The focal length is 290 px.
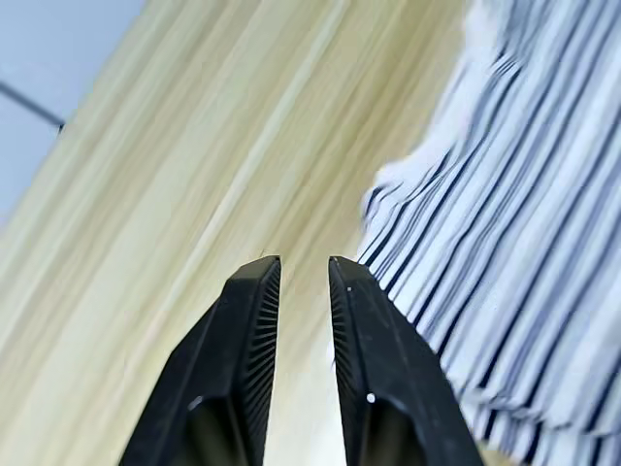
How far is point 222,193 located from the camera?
0.897 feet

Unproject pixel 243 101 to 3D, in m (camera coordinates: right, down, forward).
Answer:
(-0.074, -0.154, 0.306)

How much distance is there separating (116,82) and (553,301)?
2.153 ft

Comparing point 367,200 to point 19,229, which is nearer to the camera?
point 367,200

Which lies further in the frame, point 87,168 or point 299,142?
point 87,168

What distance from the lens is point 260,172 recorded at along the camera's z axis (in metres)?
0.259

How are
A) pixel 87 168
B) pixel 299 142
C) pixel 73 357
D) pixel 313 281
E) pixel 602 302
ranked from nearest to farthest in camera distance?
pixel 602 302 < pixel 313 281 < pixel 299 142 < pixel 73 357 < pixel 87 168

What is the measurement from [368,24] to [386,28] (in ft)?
0.069

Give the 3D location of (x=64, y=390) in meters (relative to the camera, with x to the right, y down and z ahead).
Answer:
(-0.248, 0.140, 0.290)

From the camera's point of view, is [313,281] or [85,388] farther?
[85,388]

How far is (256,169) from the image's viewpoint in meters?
0.262

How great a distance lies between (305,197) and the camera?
0.740 feet

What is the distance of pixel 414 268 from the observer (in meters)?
0.169

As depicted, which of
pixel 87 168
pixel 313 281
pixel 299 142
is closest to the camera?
pixel 313 281

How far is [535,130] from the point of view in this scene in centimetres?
16.3

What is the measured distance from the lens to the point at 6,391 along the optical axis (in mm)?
347

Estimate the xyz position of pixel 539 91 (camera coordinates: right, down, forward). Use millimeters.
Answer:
(130, -91, 169)

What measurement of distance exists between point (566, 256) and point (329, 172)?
0.492 ft

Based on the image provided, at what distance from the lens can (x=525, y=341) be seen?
13.5 cm

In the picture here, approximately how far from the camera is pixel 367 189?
0.202 meters

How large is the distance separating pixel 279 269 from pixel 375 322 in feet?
0.137

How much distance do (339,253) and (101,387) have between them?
0.251 metres

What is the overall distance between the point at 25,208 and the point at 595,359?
741mm
